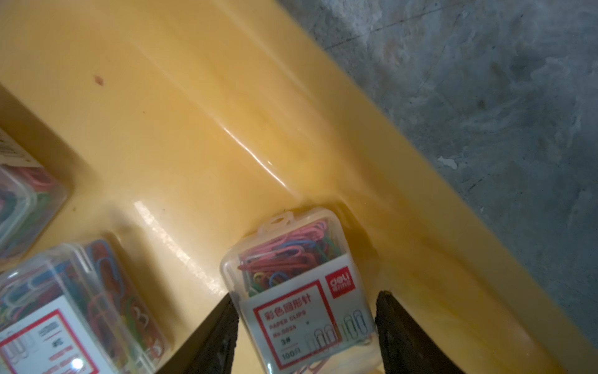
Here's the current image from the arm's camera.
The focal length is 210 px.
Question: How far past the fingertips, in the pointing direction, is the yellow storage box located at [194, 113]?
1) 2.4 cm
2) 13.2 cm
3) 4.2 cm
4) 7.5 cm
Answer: 3

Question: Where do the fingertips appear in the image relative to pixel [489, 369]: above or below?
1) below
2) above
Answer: 2

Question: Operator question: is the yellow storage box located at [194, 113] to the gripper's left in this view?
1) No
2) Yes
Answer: 2

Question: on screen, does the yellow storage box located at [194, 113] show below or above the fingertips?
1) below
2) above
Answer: 2

